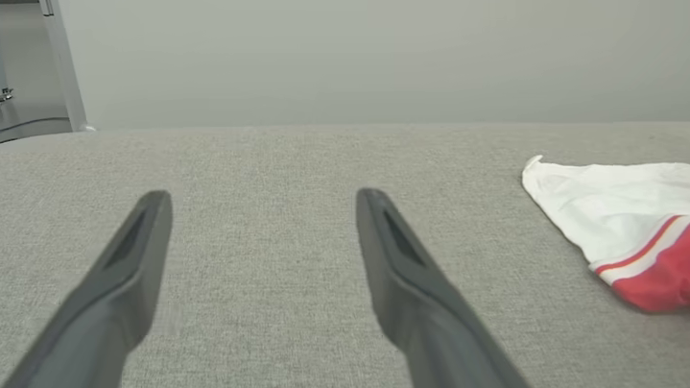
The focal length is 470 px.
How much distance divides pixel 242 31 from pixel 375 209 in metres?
0.604

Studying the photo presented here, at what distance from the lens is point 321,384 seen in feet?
0.758

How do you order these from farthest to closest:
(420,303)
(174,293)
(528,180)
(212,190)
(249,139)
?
1. (249,139)
2. (528,180)
3. (212,190)
4. (174,293)
5. (420,303)

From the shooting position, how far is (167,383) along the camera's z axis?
220 mm

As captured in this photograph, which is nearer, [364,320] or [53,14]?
[364,320]

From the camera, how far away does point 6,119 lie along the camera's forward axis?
1246 millimetres

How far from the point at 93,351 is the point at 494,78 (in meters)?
0.721

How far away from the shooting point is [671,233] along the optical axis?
317mm

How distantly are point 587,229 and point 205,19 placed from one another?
520mm

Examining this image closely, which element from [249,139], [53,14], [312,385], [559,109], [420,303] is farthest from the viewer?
[559,109]

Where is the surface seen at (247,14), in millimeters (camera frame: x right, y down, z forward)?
(-133, -249, 626)

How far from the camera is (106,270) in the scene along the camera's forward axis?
0.245ft

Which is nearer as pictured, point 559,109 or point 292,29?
point 292,29

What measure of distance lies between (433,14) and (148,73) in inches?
16.29

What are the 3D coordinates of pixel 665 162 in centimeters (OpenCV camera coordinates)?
(26.3, -2.7, 44.5)

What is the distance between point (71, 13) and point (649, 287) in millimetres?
702

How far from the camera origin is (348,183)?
0.372 meters

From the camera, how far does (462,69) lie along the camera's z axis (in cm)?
70.1

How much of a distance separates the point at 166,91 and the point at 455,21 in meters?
0.424

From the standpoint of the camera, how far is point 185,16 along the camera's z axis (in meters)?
0.618

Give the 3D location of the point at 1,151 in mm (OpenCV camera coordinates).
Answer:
(-344, -42, 411)

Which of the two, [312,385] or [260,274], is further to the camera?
[260,274]

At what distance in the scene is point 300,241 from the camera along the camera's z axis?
12.21 inches
